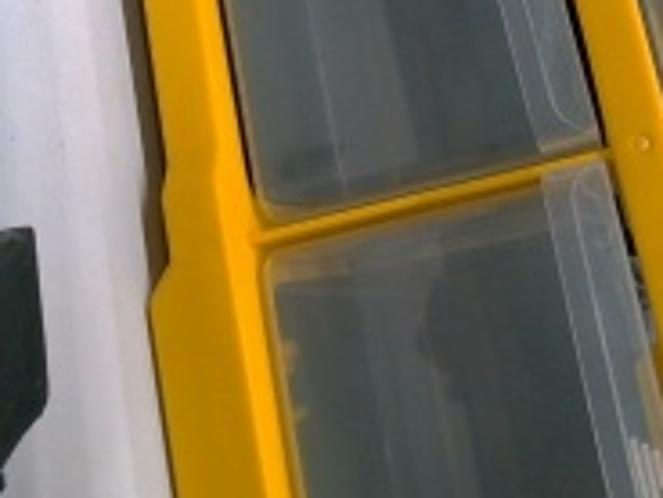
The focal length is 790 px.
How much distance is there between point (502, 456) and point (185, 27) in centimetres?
12.2

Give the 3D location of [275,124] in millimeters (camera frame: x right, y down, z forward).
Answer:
(-13, -30, 188)

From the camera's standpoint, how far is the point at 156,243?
0.629 feet

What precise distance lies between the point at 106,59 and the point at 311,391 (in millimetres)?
92

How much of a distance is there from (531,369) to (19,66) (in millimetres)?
121

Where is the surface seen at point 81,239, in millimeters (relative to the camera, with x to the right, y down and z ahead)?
(-53, -2, 166)

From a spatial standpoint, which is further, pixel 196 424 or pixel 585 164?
pixel 196 424

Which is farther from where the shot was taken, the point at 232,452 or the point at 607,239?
the point at 232,452

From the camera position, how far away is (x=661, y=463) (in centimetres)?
14.4

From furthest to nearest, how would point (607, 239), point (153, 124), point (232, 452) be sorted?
point (153, 124), point (232, 452), point (607, 239)

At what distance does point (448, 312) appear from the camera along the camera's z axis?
16.9cm

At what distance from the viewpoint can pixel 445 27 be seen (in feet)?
0.567

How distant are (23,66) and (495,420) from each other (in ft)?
0.399

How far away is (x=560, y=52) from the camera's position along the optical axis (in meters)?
0.157

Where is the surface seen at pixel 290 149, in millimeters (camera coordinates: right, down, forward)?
(-10, -24, 186)

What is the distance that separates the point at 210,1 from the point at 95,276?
74mm

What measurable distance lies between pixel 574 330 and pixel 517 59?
5.4 centimetres

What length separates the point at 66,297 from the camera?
0.159m

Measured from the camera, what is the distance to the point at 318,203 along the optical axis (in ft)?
0.598

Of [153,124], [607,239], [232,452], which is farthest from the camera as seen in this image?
[153,124]

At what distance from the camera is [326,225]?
0.176 m

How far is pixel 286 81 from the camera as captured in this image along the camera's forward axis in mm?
188

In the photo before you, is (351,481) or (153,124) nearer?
(351,481)
